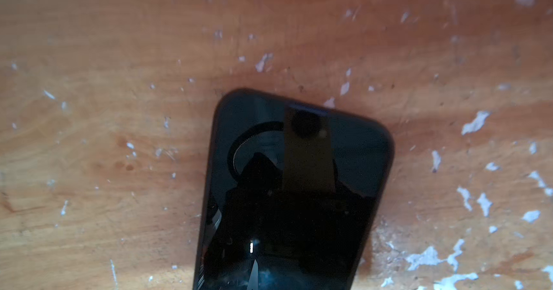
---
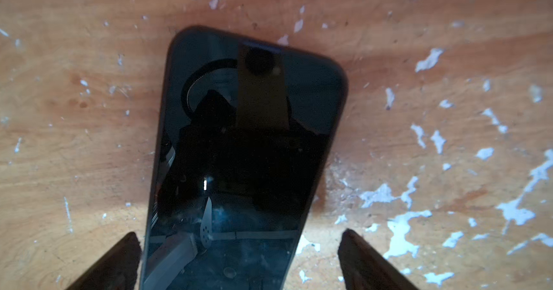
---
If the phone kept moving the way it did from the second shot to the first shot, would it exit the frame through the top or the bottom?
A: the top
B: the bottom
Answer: B: the bottom
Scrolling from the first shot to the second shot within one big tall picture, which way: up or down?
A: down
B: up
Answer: A: down
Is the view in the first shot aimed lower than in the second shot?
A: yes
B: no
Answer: B: no
